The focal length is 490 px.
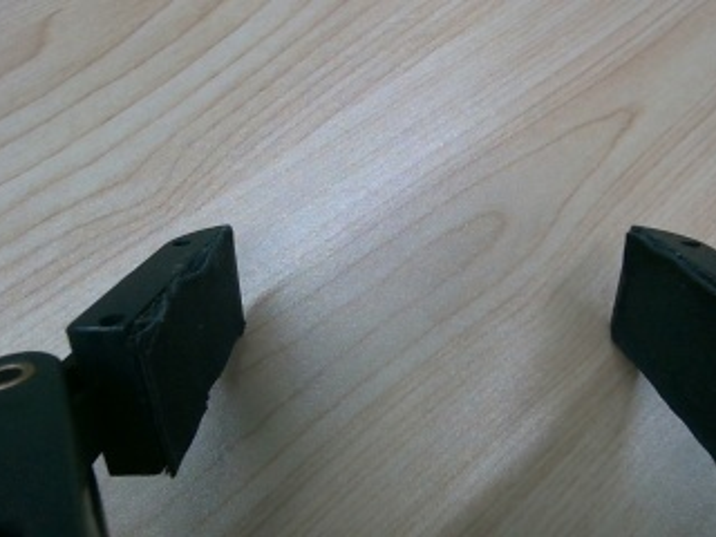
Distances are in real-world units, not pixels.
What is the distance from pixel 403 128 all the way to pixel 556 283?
0.176 feet

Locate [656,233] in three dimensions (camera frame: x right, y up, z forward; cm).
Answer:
(5.1, 0.6, 8.0)

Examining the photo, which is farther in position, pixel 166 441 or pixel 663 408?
pixel 663 408

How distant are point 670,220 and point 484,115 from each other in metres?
0.051

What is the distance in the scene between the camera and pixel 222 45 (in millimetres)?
138

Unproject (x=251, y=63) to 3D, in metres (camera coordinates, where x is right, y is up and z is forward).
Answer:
(-0.029, 0.056, 0.135)

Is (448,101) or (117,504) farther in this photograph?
(448,101)

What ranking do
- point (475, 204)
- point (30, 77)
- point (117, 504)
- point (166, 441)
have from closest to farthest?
point (166, 441), point (117, 504), point (475, 204), point (30, 77)

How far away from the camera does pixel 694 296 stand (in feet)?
0.222

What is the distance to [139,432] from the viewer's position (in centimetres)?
6.6

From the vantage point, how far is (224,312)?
0.287ft

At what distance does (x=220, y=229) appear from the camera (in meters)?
0.092

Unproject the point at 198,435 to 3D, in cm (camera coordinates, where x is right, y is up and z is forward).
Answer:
(-3.1, -3.2, 9.6)

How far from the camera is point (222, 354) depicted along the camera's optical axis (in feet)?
0.281

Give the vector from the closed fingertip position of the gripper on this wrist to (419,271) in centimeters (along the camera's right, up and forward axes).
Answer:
(-0.5, 0.1, -0.4)

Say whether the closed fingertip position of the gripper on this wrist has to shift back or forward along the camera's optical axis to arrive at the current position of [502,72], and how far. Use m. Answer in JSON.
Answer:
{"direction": "forward", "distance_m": 0.018}

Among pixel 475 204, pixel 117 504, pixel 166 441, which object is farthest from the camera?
pixel 475 204

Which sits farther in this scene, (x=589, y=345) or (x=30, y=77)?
(x=30, y=77)

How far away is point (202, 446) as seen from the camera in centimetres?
9.5

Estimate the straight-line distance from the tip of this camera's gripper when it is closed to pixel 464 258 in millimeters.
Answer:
8

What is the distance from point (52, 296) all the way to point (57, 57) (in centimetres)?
7.3

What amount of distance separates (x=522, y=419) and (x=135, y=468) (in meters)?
0.067

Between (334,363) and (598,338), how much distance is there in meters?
0.055

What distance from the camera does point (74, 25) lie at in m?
0.144

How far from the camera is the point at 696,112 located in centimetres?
12.0

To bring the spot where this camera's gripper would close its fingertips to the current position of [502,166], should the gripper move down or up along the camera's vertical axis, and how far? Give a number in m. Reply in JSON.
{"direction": "up", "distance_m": 0.027}

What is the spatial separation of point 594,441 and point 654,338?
2.5 cm
